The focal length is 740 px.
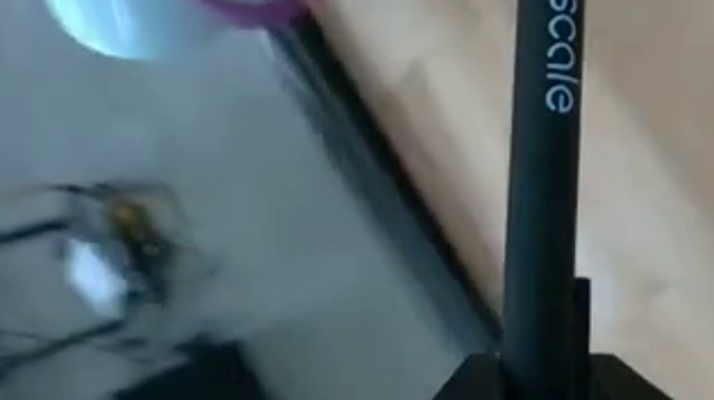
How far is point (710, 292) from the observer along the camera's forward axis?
0.29m

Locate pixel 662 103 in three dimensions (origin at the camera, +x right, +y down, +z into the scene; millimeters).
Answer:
(124, -40, 287)

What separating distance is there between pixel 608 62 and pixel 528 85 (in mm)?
225

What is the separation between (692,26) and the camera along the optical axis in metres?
0.27

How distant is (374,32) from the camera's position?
16.40 inches

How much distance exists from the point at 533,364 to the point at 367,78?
1.164 feet

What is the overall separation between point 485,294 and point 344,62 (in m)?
0.16

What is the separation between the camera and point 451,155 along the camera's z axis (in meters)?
0.39

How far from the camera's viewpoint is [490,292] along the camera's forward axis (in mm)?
392

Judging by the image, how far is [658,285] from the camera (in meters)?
0.31

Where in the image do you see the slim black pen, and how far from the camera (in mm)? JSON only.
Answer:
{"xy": [542, 142], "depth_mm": 96}

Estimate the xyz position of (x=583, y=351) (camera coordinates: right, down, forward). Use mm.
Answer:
(30, 20, 94)

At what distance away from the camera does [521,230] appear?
0.10 meters

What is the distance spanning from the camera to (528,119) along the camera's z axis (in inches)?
3.83
